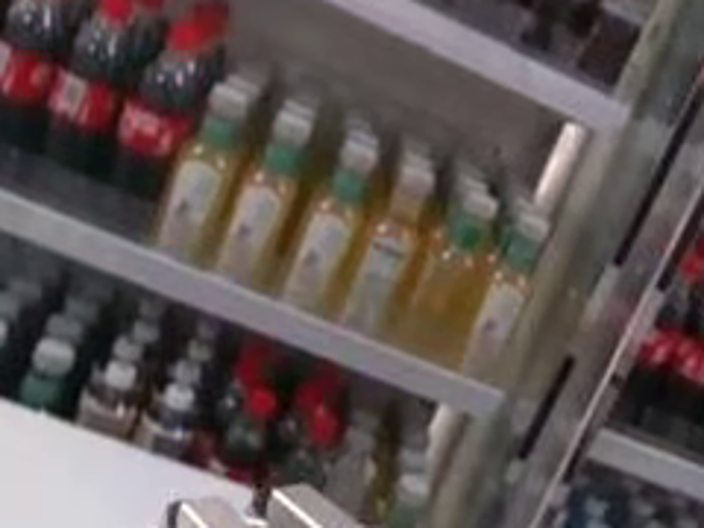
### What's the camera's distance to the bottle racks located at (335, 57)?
1.357 m.

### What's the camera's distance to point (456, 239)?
1.092 m.

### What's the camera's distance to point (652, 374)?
1.132 m.

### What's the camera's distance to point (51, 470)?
0.512 m.

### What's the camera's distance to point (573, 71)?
1.062 m.

